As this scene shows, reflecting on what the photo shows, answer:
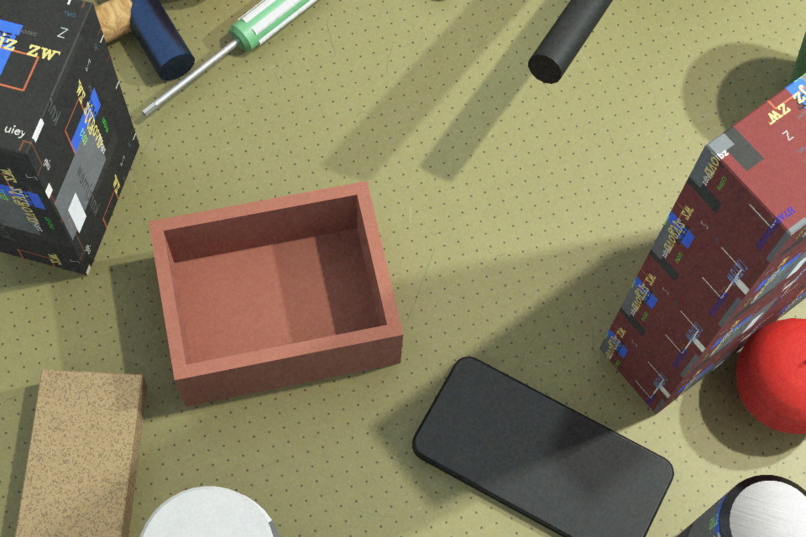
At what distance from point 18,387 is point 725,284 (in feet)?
1.425

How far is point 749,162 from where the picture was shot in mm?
575

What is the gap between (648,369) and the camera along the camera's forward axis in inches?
30.87

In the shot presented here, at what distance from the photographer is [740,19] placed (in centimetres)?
93.0

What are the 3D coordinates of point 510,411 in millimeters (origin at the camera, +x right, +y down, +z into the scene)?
(65, 88, 807)

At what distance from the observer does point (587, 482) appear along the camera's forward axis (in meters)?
0.792

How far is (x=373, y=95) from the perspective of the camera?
0.897 m

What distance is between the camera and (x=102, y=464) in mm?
770

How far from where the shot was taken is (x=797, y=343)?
30.37 inches

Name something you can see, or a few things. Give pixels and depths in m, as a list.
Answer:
- bin (275, 293): 0.837 m

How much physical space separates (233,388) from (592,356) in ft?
0.737

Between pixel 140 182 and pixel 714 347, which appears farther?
pixel 140 182

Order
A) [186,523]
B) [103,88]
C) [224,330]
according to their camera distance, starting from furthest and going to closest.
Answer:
[224,330] > [103,88] > [186,523]

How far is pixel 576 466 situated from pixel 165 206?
31.1 centimetres

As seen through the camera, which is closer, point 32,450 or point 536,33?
point 32,450

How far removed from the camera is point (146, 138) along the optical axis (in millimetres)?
879

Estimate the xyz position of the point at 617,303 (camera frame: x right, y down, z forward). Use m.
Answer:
(0.137, 0.022, 0.845)

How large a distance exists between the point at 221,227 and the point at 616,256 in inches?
10.06
